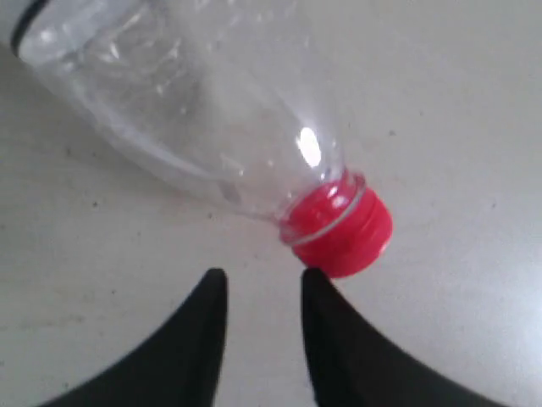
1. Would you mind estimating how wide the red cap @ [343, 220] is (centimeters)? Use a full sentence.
The red cap @ [343, 220] has a width of 3.0 centimeters.
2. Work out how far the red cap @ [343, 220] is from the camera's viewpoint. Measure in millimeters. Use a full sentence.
The red cap @ [343, 220] lies at roughly 118 millimeters from the camera.
